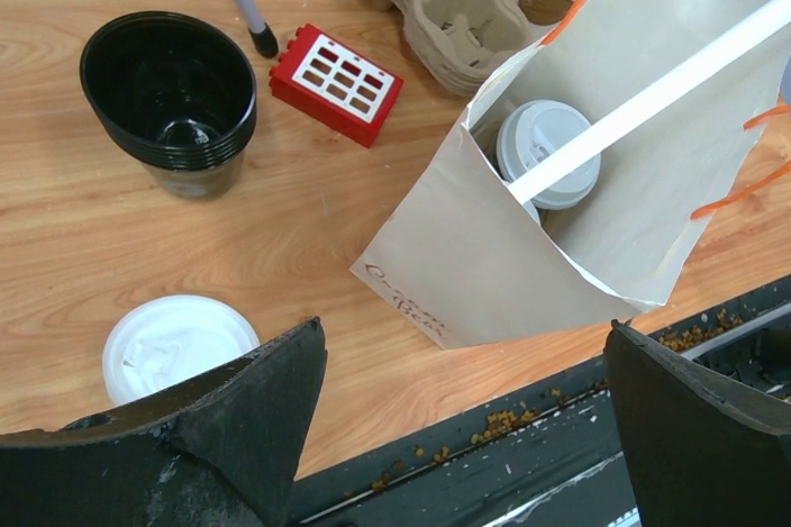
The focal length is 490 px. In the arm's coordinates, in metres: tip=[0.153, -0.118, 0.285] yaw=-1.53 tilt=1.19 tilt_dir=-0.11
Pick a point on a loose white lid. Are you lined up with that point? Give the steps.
Loose white lid: pixel (175, 344)
Spot straight below the gripper: (340, 376)
Error right in the image ≈ -0.116 m
Error up in the image ≈ 0.015 m
Image right, in the arm's axes = (cos(yaw), sin(yaw)) = (cos(-1.53), sin(-1.53)) = (0.041, -0.999)
Image up, in the arm's axes = (-sin(yaw), cos(yaw)) = (0.999, 0.041)
Move = error right × image right + error up × image up = -0.116 × (0.041, -0.999) + 0.015 × (0.999, 0.041) = (0.010, 0.116) m
Goal = tip + move = (0.153, -0.118) + (0.010, 0.116) = (0.163, -0.002) m
Distance to move = √(0.010² + 0.116²) = 0.116 m
Lined up (within 0.02 m)? 0.116 ≥ 0.02, so no
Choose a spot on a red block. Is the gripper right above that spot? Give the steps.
Red block: pixel (336, 85)
Spot straight below the gripper: (340, 376)
Error right in the image ≈ -0.029 m
Error up in the image ≈ 0.242 m
Image right, in the arm's axes = (cos(yaw), sin(yaw)) = (cos(-1.53), sin(-1.53)) = (0.041, -0.999)
Image up, in the arm's axes = (-sin(yaw), cos(yaw)) = (0.999, 0.041)
Move = error right × image right + error up × image up = -0.029 × (0.041, -0.999) + 0.242 × (0.999, 0.041) = (0.241, 0.039) m
Goal = tip + move = (0.153, -0.118) + (0.241, 0.039) = (0.394, -0.079) m
Distance to move = √(0.241² + 0.039²) = 0.244 m
Lined up (within 0.02 m)? 0.244 ≥ 0.02, so no
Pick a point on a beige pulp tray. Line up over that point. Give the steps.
Beige pulp tray: pixel (467, 34)
Spot straight below the gripper: (340, 376)
Error right in the image ≈ 0.091 m
Error up in the image ≈ 0.337 m
Image right, in the arm's axes = (cos(yaw), sin(yaw)) = (cos(-1.53), sin(-1.53)) = (0.041, -0.999)
Image up, in the arm's axes = (-sin(yaw), cos(yaw)) = (0.999, 0.041)
Move = error right × image right + error up × image up = 0.091 × (0.041, -0.999) + 0.337 × (0.999, 0.041) = (0.340, -0.077) m
Goal = tip + move = (0.153, -0.118) + (0.340, -0.077) = (0.493, -0.195) m
Distance to move = √(0.340² + (-0.077)²) = 0.349 m
Lined up before moving (within 0.02 m)? 0.349 ≥ 0.02, so no
